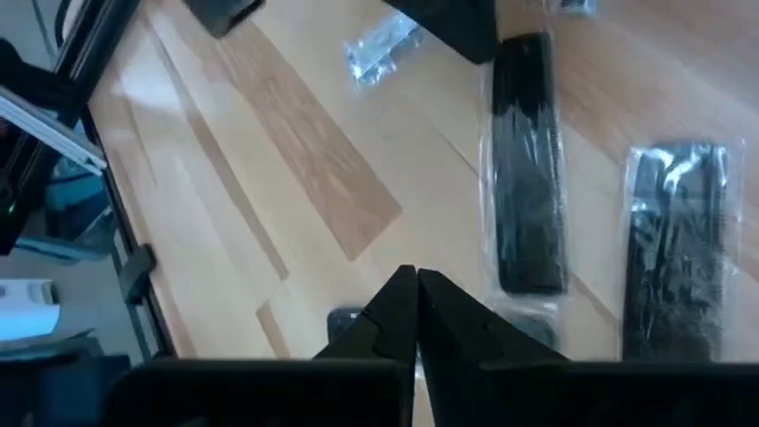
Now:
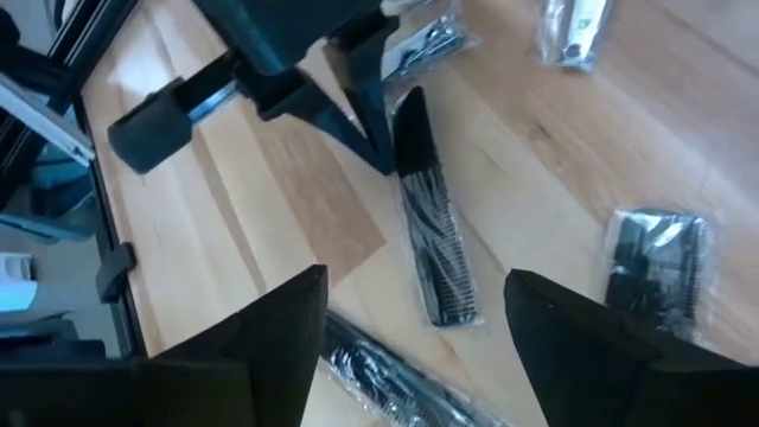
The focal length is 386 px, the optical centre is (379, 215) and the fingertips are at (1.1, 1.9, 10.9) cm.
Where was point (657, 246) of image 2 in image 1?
[677, 178]
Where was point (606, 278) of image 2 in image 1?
[628, 215]
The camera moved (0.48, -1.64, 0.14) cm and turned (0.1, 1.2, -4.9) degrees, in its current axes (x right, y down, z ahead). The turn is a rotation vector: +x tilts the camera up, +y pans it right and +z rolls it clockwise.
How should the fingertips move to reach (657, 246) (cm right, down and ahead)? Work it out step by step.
In image 1: (677, 178)
Lens distortion: small
Corrected for the turn = (677, 178) rotated by (-0.1, -1.2, 4.9) degrees = (666, 204)
Shift in y = 204 - 246 = -42 px
Pixels from centre = 204 - 215 = -11 px
Depth = (focal length * move down - pixels from centre * move ahead) / shift = (386 * (-1.64) - (-11) * 0.14) / (-42) = (-633.04 - (-1.54)) / (-42) = -631.5 / (-42) = 15.0 cm
Right of the camera = (x - centre x) * depth / focal length = (657 - 379) * 15.0 / 386 = 10.8 cm
Down from the camera = (y - centre y) * depth / focal length = (246 - 215) * 15.0 / 386 = 1.2 cm
Offset = (right, down, depth) - fingertips = (10.8, 1.2, 15.0) - (1.1, 1.9, 10.9) = (9.7, -0.7, 4.1) cm
Between the fingers? no
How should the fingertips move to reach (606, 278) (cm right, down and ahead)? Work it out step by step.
In image 1: (628, 215)
Lens distortion: small
Corrected for the turn = (628, 215) rotated by (-0.1, -1.2, 4.9) degrees = (616, 236)
Shift in y = 236 - 278 = -42 px
Pixels from centre = 236 - 215 = 21 px
Depth = (focal length * move down - pixels from centre * move ahead) / shift = (386 * (-1.64) - 21 * 0.14) / (-42) = (-633.04 - 2.94) / (-42) = -635.98 / (-42) = 15.1 cm
Right of the camera = (x - centre x) * depth / focal length = (606 - 379) * 15.1 / 386 = 8.9 cm
Down from the camera = (y - centre y) * depth / focal length = (278 - 215) * 15.1 / 386 = 2.5 cm
Offset = (right, down, depth) - fingertips = (8.9, 2.5, 15.1) - (1.1, 1.9, 10.9) = (7.8, 0.6, 4.2) cm
Between the fingers? no
